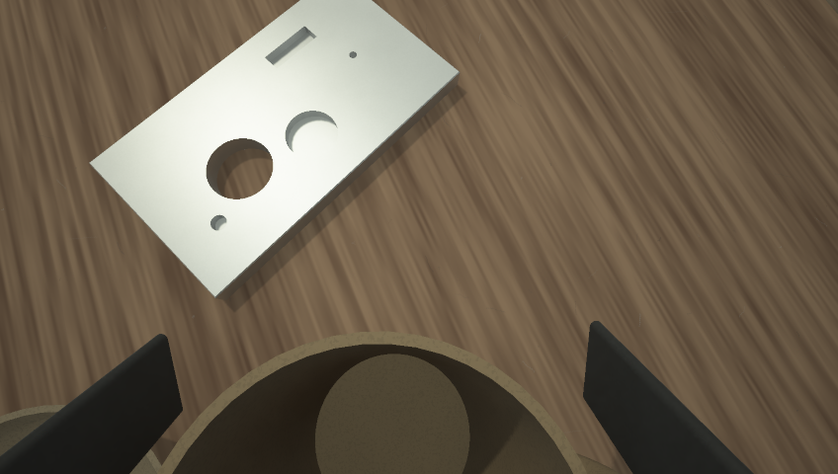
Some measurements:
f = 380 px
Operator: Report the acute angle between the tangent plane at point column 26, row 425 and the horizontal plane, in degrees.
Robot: 51°
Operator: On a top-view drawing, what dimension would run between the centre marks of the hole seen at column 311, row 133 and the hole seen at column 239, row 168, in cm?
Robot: 3.8 cm
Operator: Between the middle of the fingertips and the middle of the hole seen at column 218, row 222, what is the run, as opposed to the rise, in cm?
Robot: 9.9 cm
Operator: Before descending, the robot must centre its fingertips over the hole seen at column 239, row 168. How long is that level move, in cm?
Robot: 11.3 cm
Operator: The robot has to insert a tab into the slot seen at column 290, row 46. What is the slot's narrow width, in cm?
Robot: 1.0 cm
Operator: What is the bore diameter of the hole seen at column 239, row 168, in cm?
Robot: 3.2 cm
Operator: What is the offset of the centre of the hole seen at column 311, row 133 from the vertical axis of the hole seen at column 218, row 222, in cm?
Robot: 6.1 cm
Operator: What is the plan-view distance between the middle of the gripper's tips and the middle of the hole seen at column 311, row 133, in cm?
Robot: 11.2 cm
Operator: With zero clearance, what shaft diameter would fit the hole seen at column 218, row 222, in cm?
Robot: 0.8 cm
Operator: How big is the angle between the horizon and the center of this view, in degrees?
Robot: 76°
